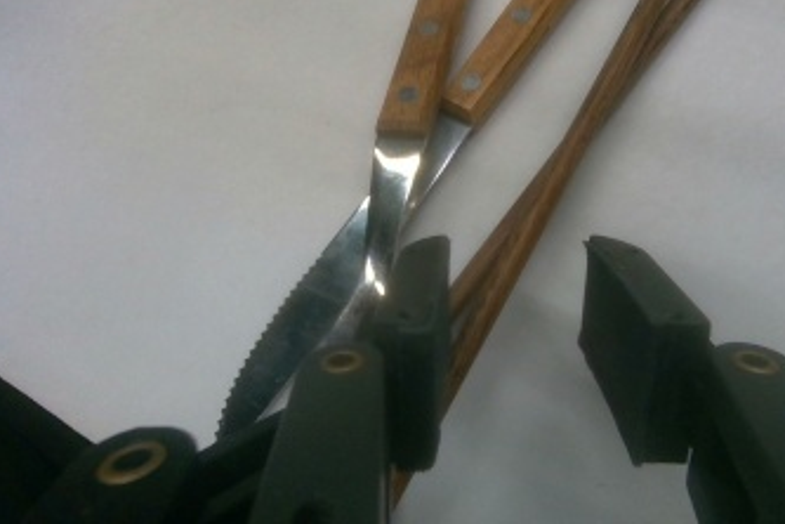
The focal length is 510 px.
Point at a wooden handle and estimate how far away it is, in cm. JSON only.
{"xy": [411, 107], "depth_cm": 12.7}
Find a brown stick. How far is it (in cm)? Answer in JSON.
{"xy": [510, 239], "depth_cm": 13.0}
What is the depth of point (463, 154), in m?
0.15
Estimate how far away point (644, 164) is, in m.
0.14
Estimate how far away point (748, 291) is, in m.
0.12
